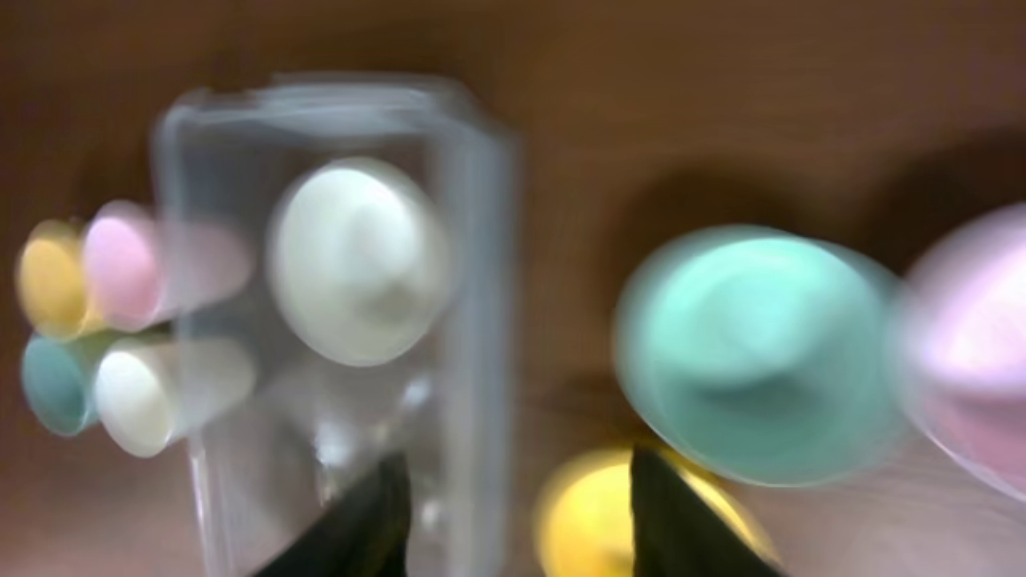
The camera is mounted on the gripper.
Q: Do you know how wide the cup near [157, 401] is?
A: approximately 7.3 centimeters
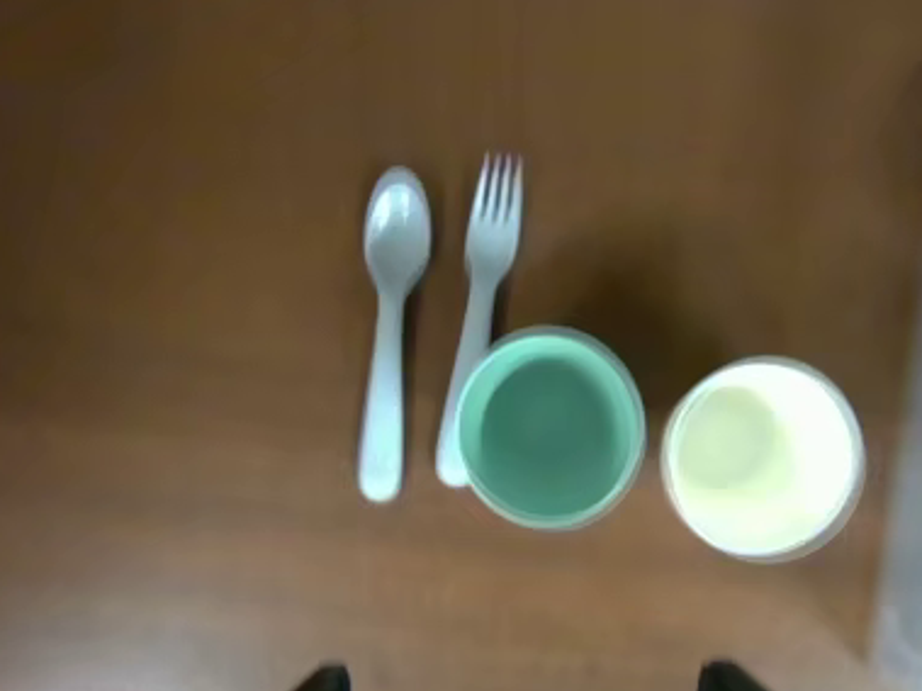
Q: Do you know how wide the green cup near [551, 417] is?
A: approximately 7.8 centimeters
